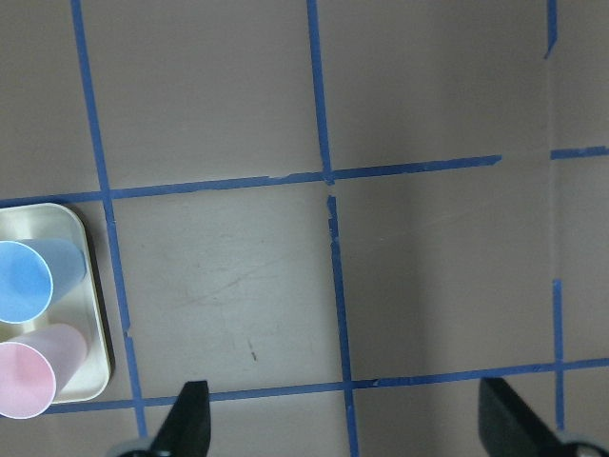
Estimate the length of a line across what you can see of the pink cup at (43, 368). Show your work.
Real size ≈ 8.4 cm
Endpoints: (43, 327), (43, 410)
Size in pixels = 410 - 327 = 83 px
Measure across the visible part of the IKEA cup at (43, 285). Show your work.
Real size ≈ 7.0 cm
Endpoints: (43, 239), (43, 311)
Size in pixels = 311 - 239 = 72 px
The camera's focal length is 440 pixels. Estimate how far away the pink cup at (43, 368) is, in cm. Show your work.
Depth = focal length * real size / size in pixels = 440 * 8.4 / 83 = 44.5 cm
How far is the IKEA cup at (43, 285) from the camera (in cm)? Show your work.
Depth = focal length * real size / size in pixels = 440 * 7.0 / 72 = 42.8 cm
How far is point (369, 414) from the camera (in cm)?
51.0
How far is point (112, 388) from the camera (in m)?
0.507
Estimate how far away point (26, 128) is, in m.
0.467
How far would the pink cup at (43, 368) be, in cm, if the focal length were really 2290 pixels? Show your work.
Depth = focal length * real size / size in pixels = 2290 * 8.4 / 83 = 231.8 cm
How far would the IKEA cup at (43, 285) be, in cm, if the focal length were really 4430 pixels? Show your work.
Depth = focal length * real size / size in pixels = 4430 * 7.0 / 72 = 430.7 cm
